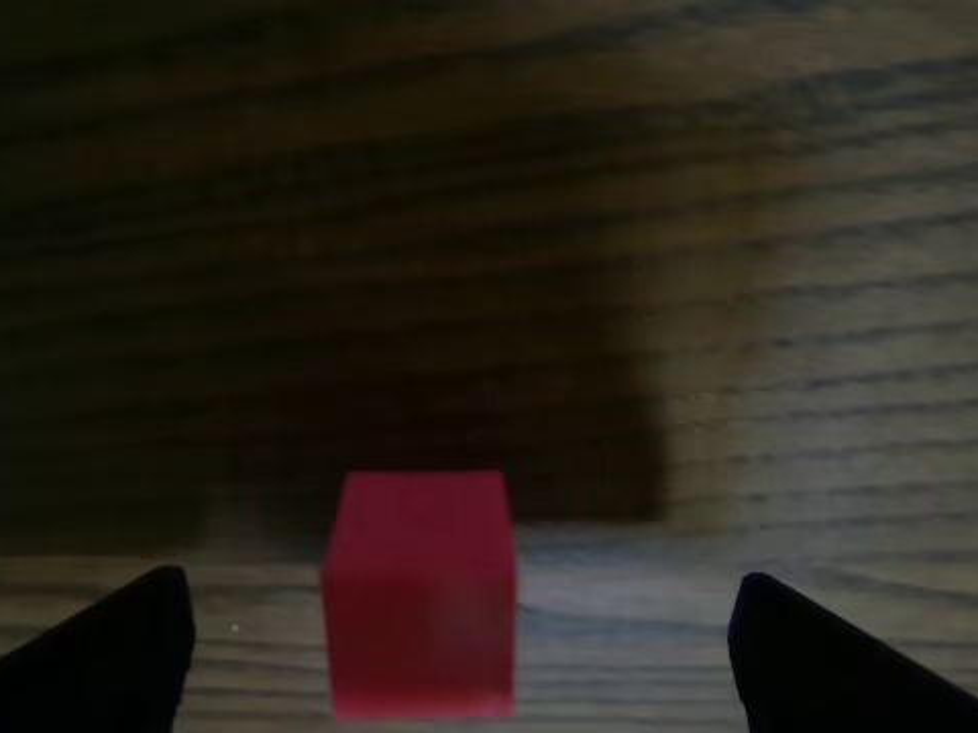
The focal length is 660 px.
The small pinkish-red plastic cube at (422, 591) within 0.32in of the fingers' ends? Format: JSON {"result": false}
